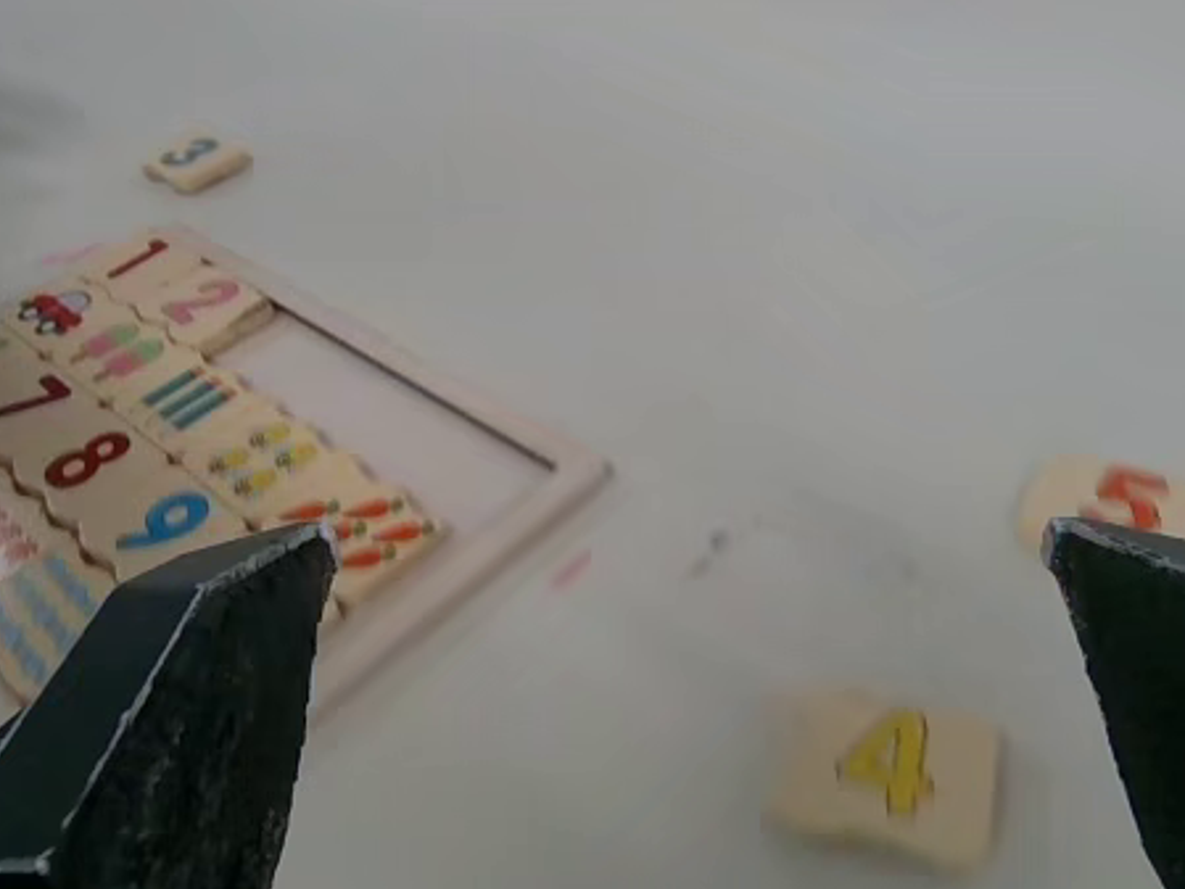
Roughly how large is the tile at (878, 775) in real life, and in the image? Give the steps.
Physical span ≈ 3.4 cm
Edge pixels: (785, 755), (993, 800)
Span in pixels = √((993 − 785)² + (800 − 755)²) = 213 px
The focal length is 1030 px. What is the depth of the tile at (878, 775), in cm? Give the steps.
Depth = focal length × physical span / span in pixels = 1030 × 3.4 / 213 = 16.4 cm
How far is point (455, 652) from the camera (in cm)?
20.0
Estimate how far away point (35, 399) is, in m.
0.272
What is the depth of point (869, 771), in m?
0.171
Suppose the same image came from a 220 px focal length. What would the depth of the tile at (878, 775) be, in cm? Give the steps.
Depth = focal length × physical span / span in pixels = 220 × 3.4 / 213 = 3.5 cm
